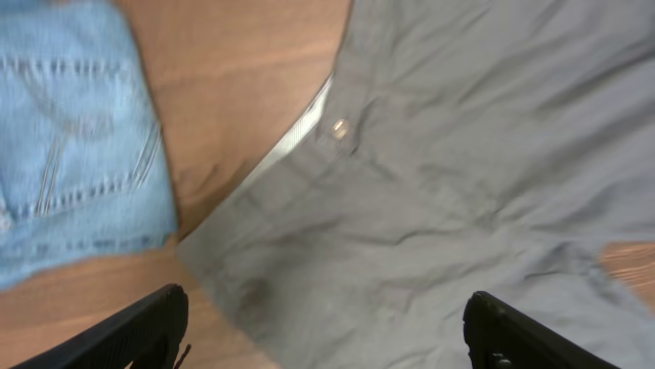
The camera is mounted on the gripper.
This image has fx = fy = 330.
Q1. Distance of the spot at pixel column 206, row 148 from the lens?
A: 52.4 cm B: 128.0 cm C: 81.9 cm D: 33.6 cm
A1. D

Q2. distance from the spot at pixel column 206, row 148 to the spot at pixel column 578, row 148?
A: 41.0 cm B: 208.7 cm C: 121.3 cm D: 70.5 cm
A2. A

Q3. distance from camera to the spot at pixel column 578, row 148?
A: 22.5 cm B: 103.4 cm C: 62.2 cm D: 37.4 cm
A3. D

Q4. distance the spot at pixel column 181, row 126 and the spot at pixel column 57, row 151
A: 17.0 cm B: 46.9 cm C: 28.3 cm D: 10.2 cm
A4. D

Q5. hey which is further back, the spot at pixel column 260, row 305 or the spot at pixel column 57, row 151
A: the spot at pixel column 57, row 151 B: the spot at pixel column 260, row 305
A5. B

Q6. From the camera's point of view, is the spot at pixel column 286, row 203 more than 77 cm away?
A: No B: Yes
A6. A

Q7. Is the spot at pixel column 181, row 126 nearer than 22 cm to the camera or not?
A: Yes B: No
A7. B

